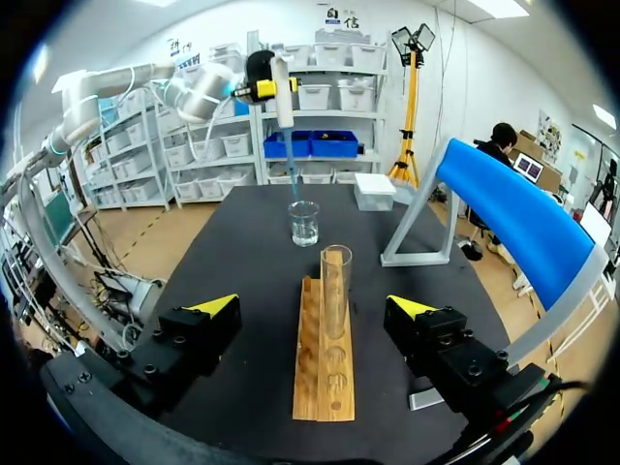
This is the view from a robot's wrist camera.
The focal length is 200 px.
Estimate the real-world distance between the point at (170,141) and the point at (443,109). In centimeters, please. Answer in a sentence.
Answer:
distance from the point at (170,141) to the point at (443,109) is roughly 352.9 centimeters
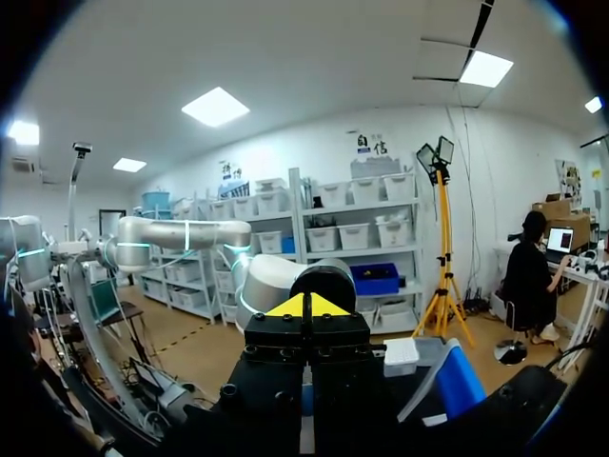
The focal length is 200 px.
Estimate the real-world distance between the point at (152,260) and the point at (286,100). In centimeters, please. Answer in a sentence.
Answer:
distance from the point at (152,260) to the point at (286,100) is roughly 362.1 centimeters
